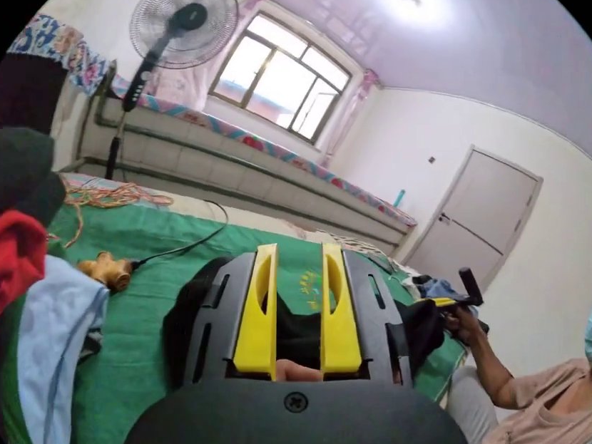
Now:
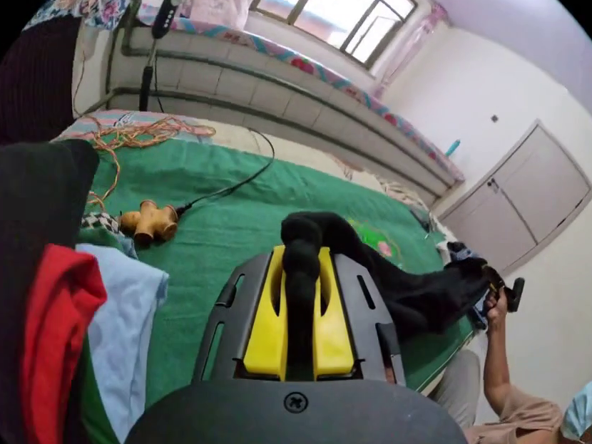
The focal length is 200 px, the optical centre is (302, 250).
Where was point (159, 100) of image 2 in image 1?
[123, 173]
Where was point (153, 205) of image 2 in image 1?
[109, 257]
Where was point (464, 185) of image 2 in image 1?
[417, 228]
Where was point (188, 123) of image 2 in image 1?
[148, 193]
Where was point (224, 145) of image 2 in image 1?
[180, 213]
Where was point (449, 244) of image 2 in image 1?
[414, 279]
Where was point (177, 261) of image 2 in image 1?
[127, 311]
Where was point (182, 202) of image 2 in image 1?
[137, 258]
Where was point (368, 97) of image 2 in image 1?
[314, 166]
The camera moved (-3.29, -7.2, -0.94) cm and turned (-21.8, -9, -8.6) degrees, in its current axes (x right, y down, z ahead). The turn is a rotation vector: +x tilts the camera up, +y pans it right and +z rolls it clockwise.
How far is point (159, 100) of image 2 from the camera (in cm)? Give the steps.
In image 1: (123, 173)
Lens distortion: too large to triangulate
Depth ~ 81.2 cm
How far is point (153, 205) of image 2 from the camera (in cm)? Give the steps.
In image 1: (109, 257)
Lens distortion: too large to triangulate
Depth ~ 33.8 cm
